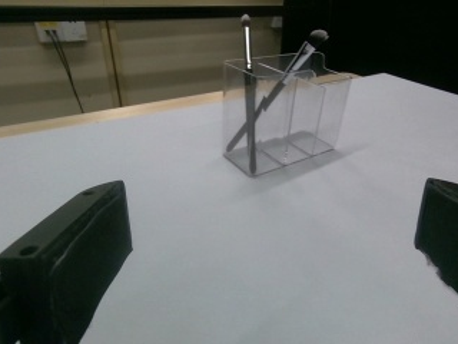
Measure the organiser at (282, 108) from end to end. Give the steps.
Physical span ≈ 13.1 cm
Edge pixels: (223, 114), (342, 114)
Apparent span = 342 - 223 = 119 px
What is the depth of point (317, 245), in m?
0.235
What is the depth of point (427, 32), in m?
1.097
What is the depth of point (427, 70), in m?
1.126
